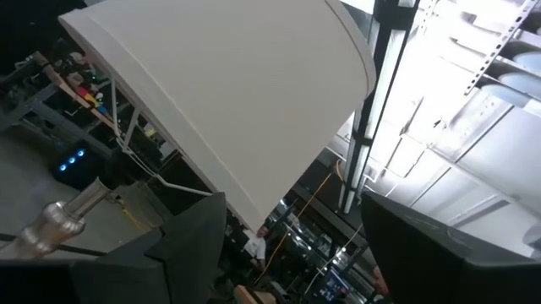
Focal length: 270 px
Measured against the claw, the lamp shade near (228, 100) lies left.
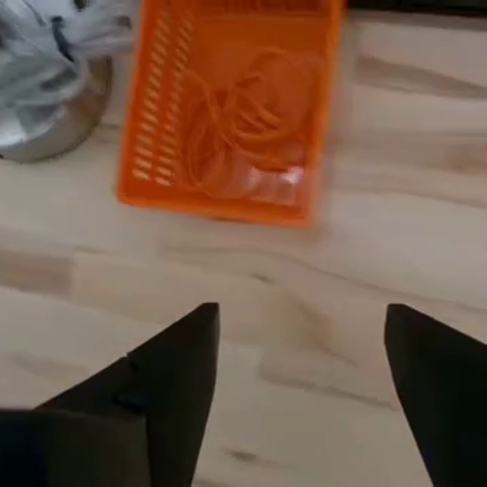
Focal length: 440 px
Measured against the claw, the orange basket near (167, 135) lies left.
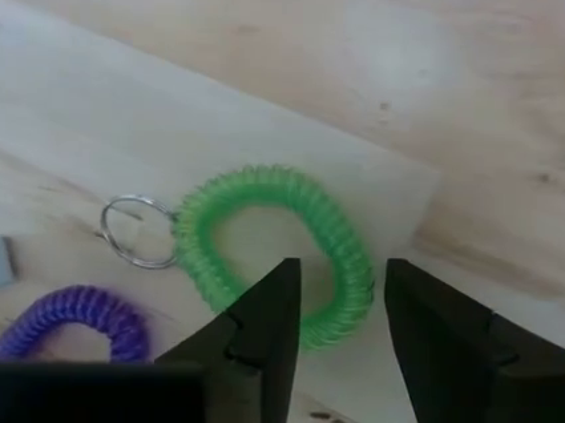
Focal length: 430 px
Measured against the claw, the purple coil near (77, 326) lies left.
